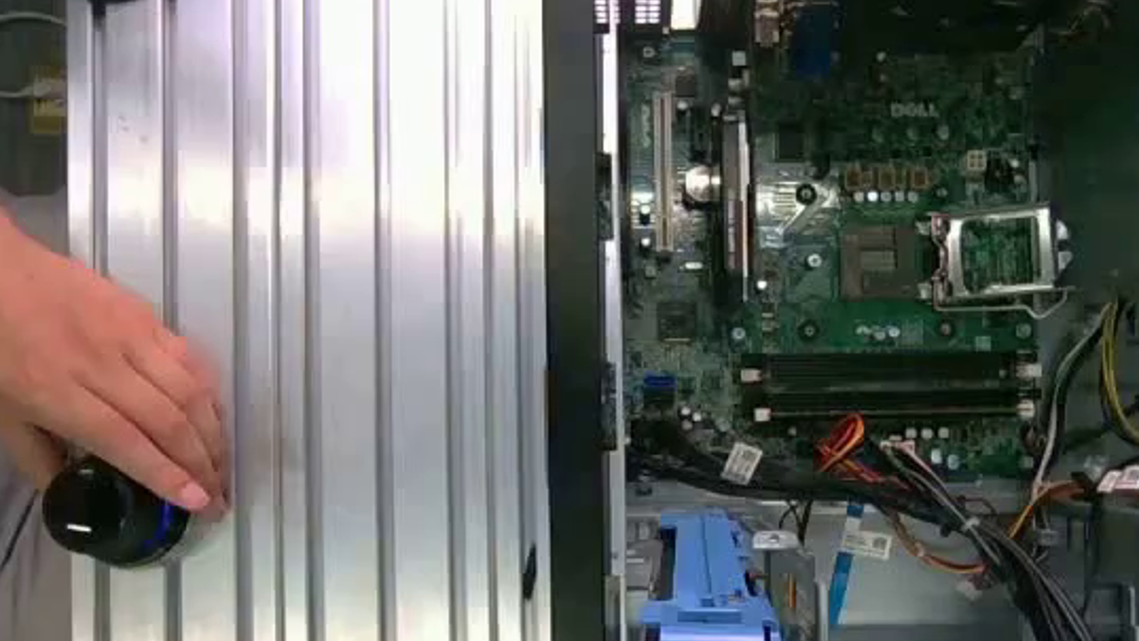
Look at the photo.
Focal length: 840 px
Seen from the camera, the black knob at (111, 515) lies at a depth of 414 millimeters.
The span of the black knob at (111, 515) from edge to edge is 45 millimeters.
